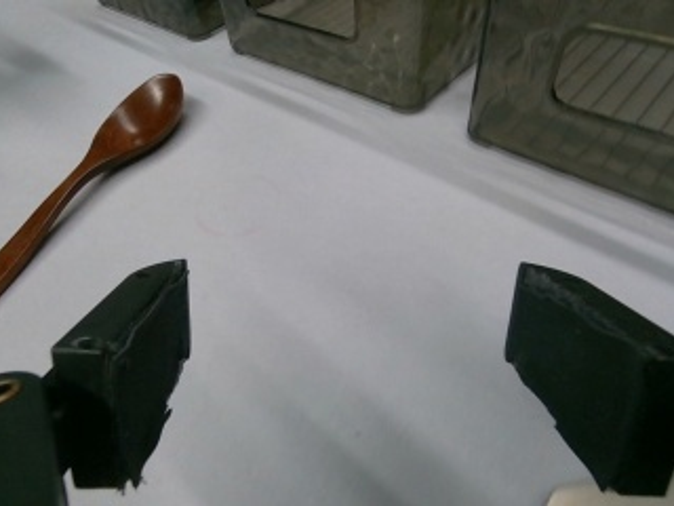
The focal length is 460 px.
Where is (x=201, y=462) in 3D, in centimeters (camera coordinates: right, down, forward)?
(-4.2, 6.4, 13.6)

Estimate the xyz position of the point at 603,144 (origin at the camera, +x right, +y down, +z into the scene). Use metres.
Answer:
(0.102, -0.042, 0.183)

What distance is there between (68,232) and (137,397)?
0.566ft

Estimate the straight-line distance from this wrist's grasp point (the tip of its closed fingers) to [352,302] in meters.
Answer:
0.058

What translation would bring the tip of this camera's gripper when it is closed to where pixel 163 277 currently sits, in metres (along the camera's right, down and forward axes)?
(-0.032, -0.002, -0.031)

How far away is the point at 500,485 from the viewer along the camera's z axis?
0.128 metres

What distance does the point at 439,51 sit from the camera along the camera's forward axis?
0.750 feet

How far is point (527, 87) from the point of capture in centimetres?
18.8

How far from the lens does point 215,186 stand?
8.59 inches

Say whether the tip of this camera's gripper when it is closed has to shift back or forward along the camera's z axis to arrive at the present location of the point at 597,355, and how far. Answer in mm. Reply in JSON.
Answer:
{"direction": "back", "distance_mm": 38}

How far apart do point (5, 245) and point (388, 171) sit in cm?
17.6

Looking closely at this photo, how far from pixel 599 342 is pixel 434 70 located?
192 mm

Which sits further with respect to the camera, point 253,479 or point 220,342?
point 220,342

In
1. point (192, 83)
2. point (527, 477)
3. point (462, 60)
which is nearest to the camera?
point (527, 477)

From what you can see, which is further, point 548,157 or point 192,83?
point 192,83

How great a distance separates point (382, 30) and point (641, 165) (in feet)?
0.405

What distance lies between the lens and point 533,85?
186mm

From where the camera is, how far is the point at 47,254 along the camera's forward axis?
0.199 metres

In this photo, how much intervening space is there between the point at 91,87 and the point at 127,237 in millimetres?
157

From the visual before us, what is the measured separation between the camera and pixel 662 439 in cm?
6.8

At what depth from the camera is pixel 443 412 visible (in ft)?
0.465

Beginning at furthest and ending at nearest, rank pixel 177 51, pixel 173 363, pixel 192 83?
1. pixel 177 51
2. pixel 192 83
3. pixel 173 363

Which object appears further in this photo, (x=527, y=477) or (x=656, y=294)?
(x=656, y=294)

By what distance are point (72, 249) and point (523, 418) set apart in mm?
192

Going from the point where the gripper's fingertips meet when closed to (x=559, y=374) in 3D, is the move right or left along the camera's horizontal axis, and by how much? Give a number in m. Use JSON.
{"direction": "right", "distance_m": 0.039}

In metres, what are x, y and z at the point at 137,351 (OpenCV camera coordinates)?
(-0.030, 0.015, 0.067)

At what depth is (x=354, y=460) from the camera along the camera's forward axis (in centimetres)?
13.4
